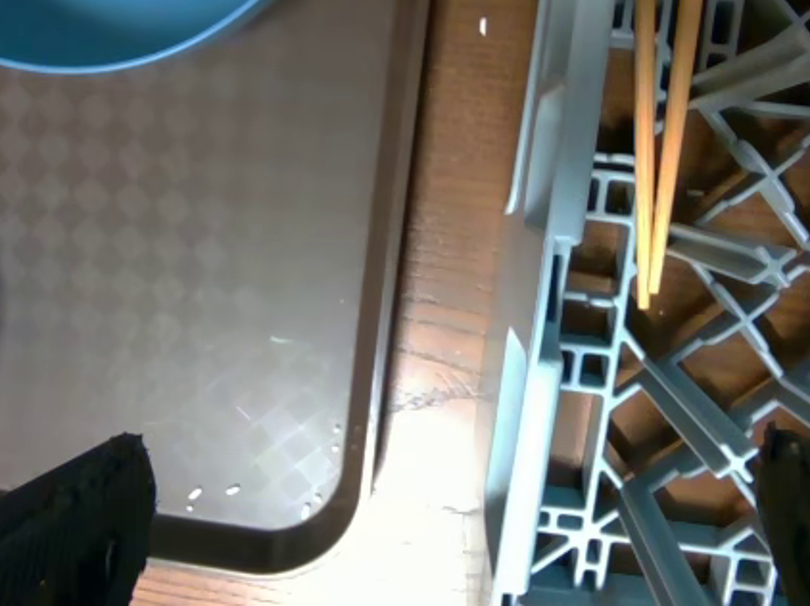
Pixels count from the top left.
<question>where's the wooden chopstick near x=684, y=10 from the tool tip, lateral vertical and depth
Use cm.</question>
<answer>8.3 centimeters right / 6.0 centimeters up / 16.0 centimeters forward</answer>
